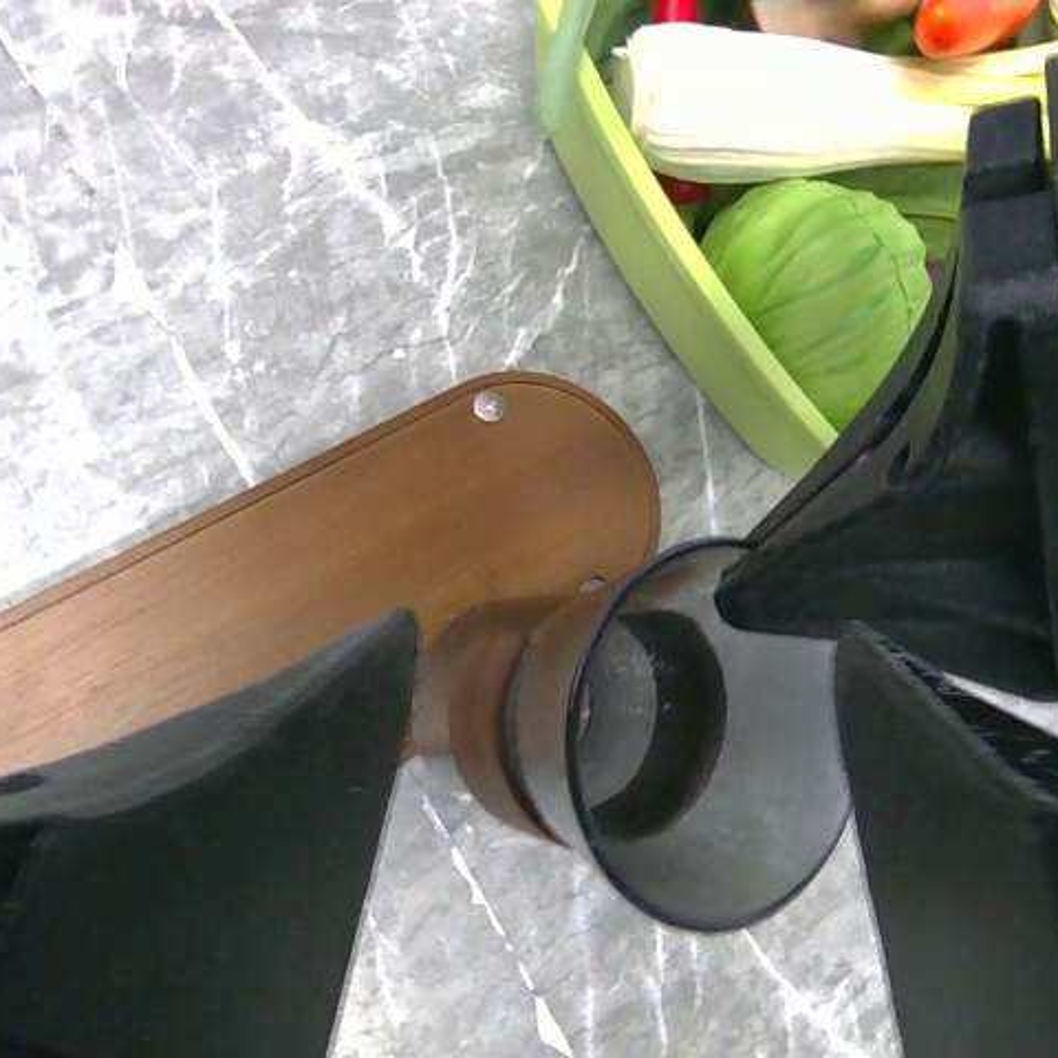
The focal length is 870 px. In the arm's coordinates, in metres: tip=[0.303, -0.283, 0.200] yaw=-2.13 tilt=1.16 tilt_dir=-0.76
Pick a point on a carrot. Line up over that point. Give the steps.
Carrot: at (957, 38)
Going straight down, the gripper lands at: (475, 678)
Offset right in the image ≈ 0.142 m
Offset up in the image ≈ 0.225 m
Image right, in the arm's axes = (cos(yaw), sin(yaw)) = (cos(-2.13), sin(-2.13)) = (-0.531, -0.848)
Image up, in the arm's axes = (-sin(yaw), cos(yaw)) = (0.848, -0.531)
Move = offset right × image right + offset up × image up = 0.142 × (-0.531, -0.848) + 0.225 × (0.848, -0.531) = (0.115, -0.240) m
Target = tip + move = (0.303, -0.283) + (0.115, -0.240) = (0.418, -0.523) m
Distance to move = √(0.115² + (-0.240)²) = 0.266 m
Lined up to begin with (within 0.02 m)? 0.266 ≥ 0.02, so no
